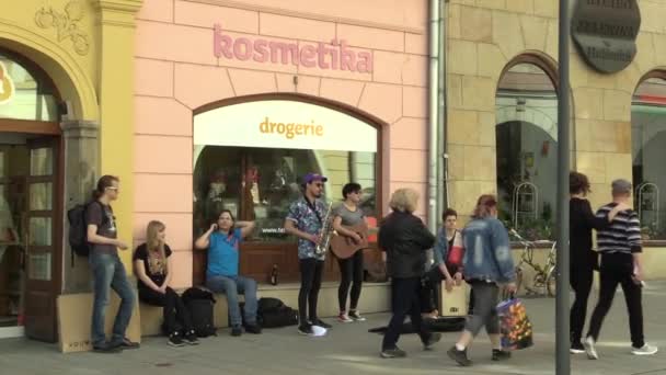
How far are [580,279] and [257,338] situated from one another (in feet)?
11.4

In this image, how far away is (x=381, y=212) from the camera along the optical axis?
42.4ft

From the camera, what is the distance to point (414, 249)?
9039 mm

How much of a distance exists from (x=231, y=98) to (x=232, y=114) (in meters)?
0.23

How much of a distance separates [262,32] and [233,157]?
5.12 feet

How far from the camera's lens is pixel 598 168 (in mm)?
15156

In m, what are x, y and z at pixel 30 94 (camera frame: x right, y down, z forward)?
(-3.25, -0.99, 10.30)

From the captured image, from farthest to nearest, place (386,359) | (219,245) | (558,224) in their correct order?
(219,245) > (386,359) > (558,224)

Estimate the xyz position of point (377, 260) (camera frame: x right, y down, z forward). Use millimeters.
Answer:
(594, 975, 12859)

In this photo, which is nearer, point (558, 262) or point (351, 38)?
point (558, 262)

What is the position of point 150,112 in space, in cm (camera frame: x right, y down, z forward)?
(-205, -84, 1080)

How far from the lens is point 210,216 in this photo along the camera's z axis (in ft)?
38.0

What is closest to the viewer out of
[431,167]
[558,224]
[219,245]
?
[558,224]

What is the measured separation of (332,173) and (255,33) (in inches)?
85.3

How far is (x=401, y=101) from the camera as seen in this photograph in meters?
13.0

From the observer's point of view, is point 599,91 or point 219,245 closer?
point 219,245

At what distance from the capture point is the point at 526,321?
8.99m

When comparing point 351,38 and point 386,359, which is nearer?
point 386,359

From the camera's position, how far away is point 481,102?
45.4 ft

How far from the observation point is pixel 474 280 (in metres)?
8.76

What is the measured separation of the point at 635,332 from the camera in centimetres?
929

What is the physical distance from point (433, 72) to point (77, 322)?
608 cm

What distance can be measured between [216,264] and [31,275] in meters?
2.04
